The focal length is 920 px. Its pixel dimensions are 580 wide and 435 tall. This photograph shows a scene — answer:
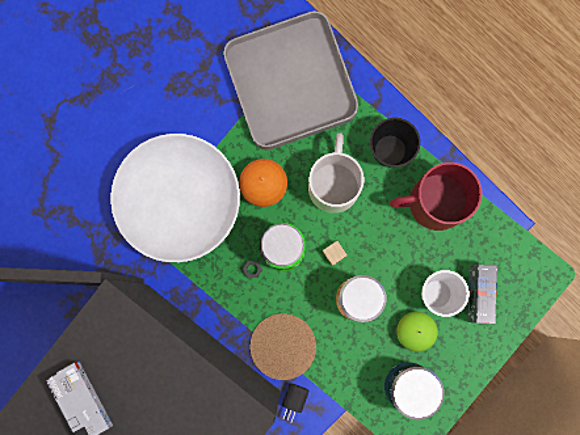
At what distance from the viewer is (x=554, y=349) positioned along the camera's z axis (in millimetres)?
1971

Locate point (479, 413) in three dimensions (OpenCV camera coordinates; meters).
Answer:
(0.416, 0.431, 2.024)

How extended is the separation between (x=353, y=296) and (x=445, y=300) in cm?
18.8

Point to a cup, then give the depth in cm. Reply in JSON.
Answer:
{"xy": [395, 142], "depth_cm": 143.1}

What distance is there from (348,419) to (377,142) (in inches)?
34.71

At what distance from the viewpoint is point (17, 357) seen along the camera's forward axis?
140.8 centimetres

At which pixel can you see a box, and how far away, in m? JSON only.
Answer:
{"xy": [79, 402], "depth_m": 1.061}

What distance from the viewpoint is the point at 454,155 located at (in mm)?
1433

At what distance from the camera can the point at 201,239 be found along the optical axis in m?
1.406

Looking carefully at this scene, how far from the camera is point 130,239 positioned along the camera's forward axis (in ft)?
4.514

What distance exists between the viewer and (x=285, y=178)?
1384mm

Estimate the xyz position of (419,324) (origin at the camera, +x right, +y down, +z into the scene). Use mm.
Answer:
(190, 157, 1355)

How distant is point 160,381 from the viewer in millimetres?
1089

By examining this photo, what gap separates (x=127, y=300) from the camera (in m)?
1.098

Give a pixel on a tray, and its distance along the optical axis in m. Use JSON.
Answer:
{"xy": [290, 80], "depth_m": 1.443}

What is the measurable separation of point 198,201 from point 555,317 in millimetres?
1044
